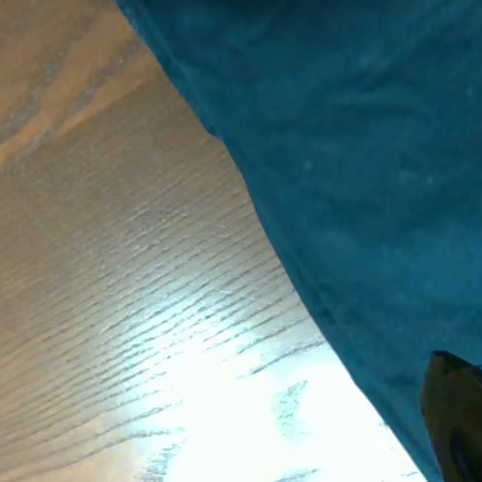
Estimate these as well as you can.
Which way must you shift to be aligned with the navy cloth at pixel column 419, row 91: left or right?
right

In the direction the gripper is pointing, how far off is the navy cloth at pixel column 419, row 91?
154 mm

